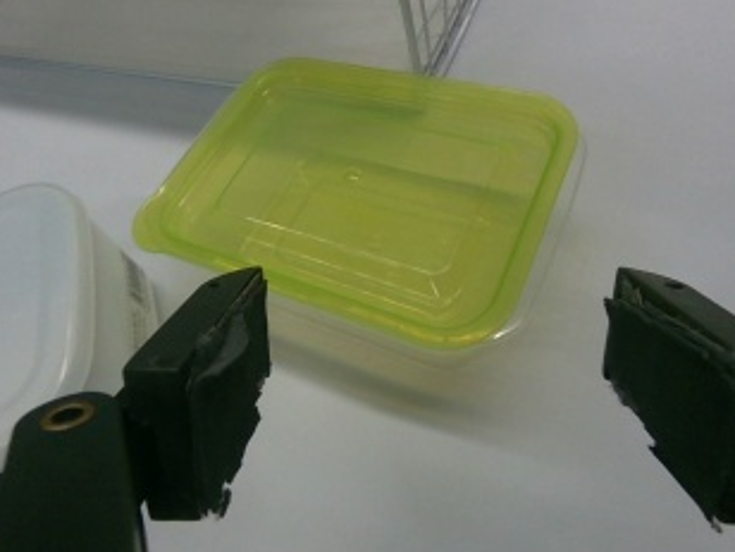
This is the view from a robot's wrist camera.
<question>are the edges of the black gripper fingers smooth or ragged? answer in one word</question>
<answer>ragged</answer>
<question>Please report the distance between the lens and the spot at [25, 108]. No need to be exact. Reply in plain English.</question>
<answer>Relative to the camera, the spot at [25, 108] sits at a depth of 366 mm.</answer>
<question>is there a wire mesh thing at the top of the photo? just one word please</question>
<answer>yes</answer>
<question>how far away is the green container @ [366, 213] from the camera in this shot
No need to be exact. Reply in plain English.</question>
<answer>The depth at the green container @ [366, 213] is 253 mm.</answer>
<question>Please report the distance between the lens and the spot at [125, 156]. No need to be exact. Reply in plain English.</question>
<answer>The depth at the spot at [125, 156] is 317 mm.</answer>
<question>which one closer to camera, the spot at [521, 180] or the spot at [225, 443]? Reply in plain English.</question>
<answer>Looking at the spot at [521, 180] and the spot at [225, 443], the camera sits closer to the spot at [225, 443].</answer>
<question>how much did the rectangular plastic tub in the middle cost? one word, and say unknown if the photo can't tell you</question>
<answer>unknown</answer>
